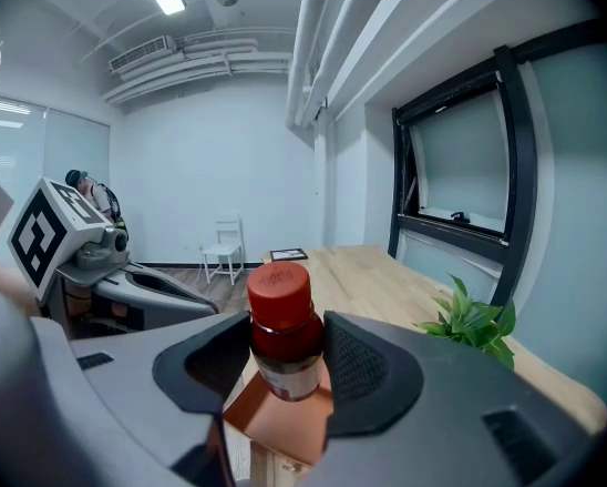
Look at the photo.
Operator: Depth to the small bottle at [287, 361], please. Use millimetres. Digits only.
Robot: 85
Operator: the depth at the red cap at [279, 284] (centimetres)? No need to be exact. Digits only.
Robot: 7
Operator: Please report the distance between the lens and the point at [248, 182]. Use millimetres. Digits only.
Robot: 2074
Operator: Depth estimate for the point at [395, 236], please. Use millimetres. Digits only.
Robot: 1319
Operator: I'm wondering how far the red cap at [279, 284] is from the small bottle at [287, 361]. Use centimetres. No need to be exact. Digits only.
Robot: 5
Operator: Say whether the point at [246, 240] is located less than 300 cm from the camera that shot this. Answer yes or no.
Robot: yes
